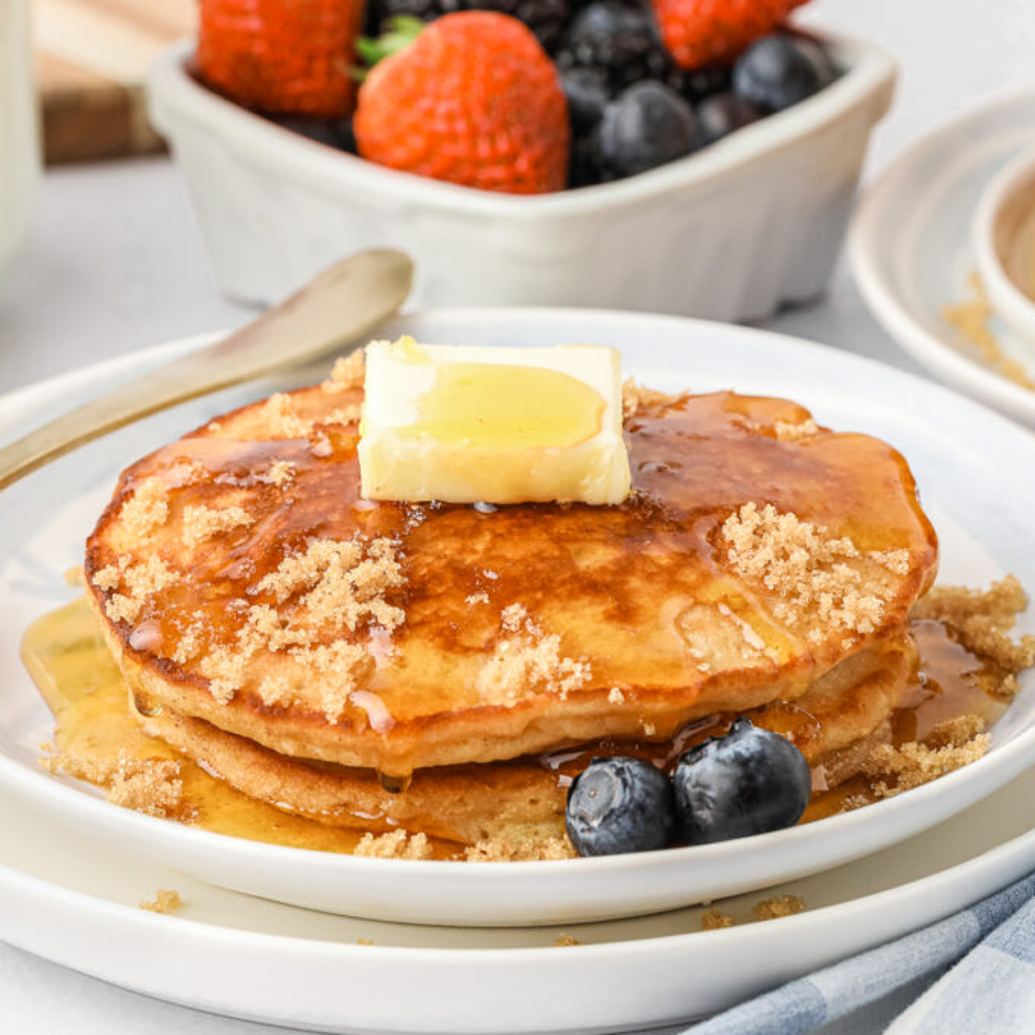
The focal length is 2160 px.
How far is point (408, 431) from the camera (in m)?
0.275
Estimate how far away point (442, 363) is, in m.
0.289
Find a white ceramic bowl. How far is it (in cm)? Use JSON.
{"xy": [539, 244], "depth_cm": 37.5}
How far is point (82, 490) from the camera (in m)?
0.322
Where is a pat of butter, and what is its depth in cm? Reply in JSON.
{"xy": [493, 423], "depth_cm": 27.8}
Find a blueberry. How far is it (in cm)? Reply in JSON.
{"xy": [740, 786], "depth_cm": 24.3}
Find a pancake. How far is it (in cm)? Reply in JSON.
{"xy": [499, 583], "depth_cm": 26.6}
